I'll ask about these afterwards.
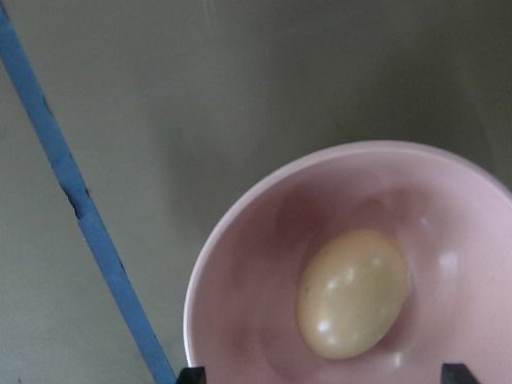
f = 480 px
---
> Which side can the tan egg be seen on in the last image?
right
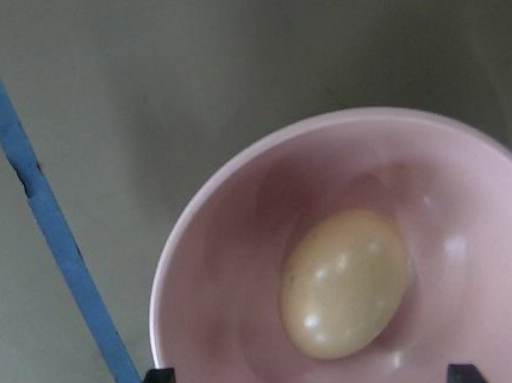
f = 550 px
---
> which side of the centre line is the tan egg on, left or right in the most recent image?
right
